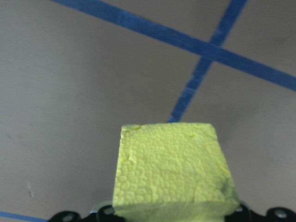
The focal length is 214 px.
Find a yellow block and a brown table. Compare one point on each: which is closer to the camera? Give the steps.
Yellow block: pixel (174, 171), depth ~ 11.0 cm
Brown table: pixel (69, 92), depth ~ 16.2 cm
Compare the depths: 11.0 < 16.2
Closer: yellow block
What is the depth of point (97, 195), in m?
0.225
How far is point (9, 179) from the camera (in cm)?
20.9
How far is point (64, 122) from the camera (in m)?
0.176
